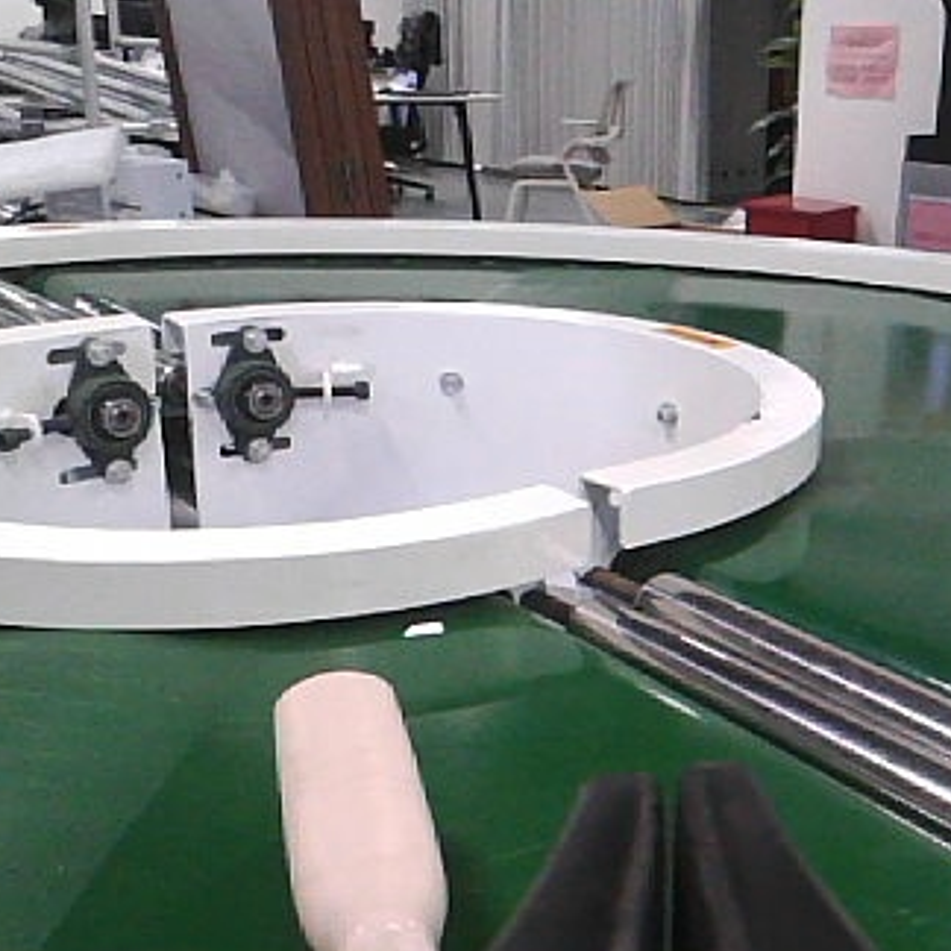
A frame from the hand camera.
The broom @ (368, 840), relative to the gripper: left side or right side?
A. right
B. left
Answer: B
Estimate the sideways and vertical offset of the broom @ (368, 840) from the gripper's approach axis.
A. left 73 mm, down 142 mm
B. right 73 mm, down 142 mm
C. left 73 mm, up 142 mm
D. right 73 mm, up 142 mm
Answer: A
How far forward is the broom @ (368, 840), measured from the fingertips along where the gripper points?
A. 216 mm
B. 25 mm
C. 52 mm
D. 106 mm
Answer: A
